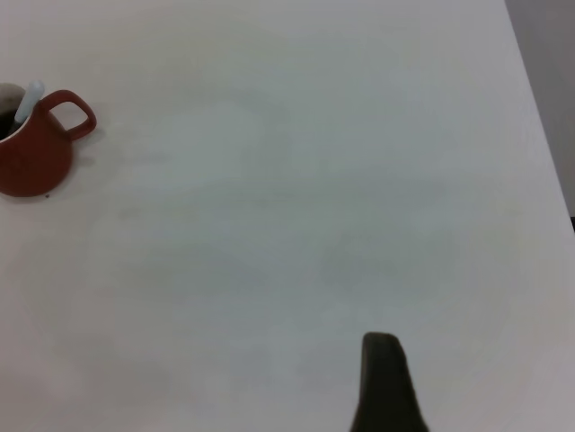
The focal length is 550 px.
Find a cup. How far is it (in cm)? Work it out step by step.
Pixel: (36, 153)
Edges: (15, 196), (70, 91)
Size in the image = sqrt((70 - 15)**2 + (196 - 91)**2) = 119 px
Real size ~ 12.1 cm
Distance = focal length * real size / size in the image = 550 * 12.1 / 119 = 55.9 cm
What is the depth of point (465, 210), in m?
0.55
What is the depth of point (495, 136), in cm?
59.2
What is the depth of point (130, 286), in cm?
52.1
